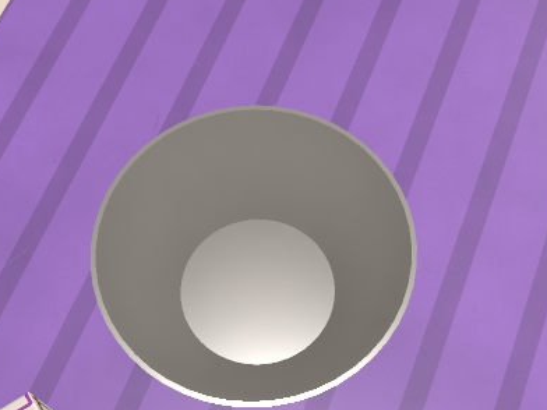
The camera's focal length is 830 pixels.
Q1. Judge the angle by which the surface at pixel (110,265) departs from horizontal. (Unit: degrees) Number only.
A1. 66

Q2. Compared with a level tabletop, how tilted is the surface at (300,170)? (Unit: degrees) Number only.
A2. 60

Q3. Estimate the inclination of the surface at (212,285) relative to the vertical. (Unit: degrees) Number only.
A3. 90

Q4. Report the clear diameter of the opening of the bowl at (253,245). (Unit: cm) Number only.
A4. 10.4

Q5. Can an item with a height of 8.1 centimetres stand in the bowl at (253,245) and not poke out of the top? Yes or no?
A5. No

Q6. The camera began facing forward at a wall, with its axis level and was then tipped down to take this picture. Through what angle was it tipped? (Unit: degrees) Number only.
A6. 64

